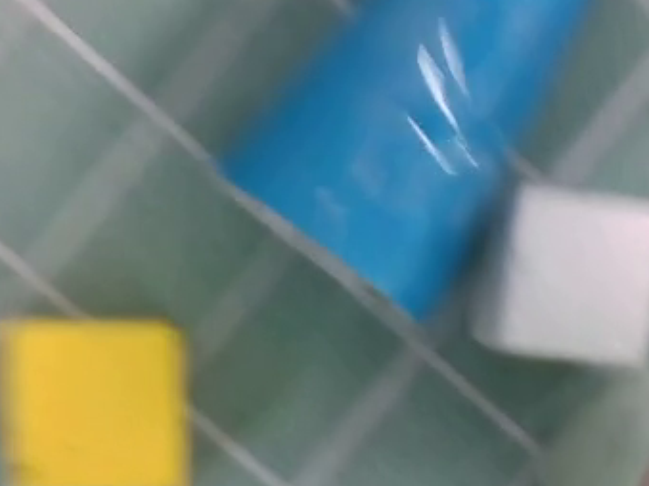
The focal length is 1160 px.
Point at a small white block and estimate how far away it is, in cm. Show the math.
Location: (571, 280)
Edges: (558, 359), (582, 192)
Apparent size = sqrt((582 - 558)^2 + (359 - 192)^2) = 169 px
Real size ≈ 4.0 cm
Depth = focal length * real size / apparent size = 1160 * 4.0 / 169 = 27.5 cm
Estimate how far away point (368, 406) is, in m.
0.325
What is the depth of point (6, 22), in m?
0.319
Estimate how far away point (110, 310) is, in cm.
32.0
